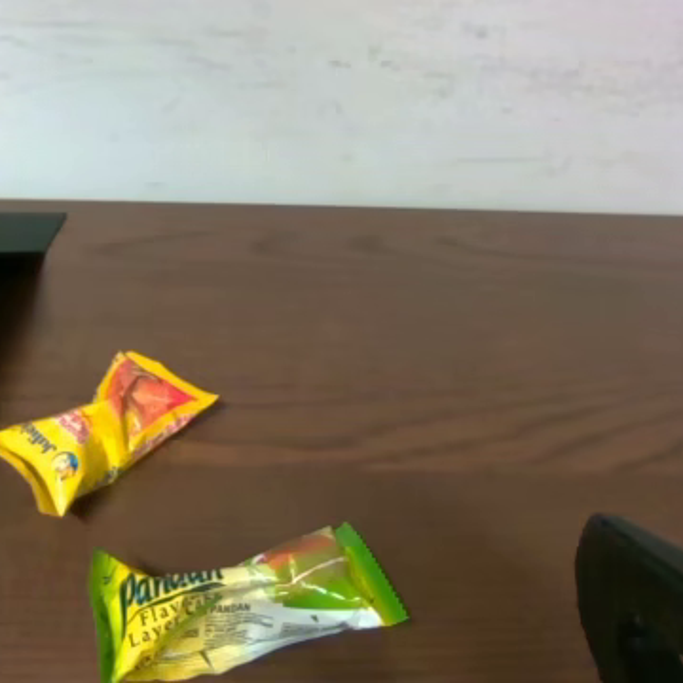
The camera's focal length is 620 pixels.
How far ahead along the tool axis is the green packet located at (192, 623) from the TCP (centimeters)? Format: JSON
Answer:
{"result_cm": 9.4}
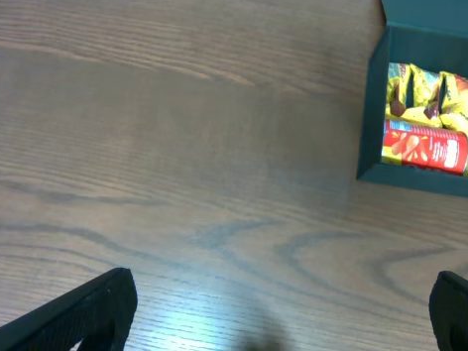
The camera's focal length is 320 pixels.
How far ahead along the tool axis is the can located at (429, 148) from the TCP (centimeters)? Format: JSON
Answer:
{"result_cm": 26.5}
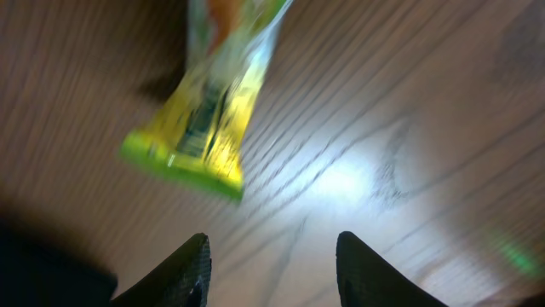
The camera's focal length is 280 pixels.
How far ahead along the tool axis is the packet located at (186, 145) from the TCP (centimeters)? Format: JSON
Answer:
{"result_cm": 2.8}
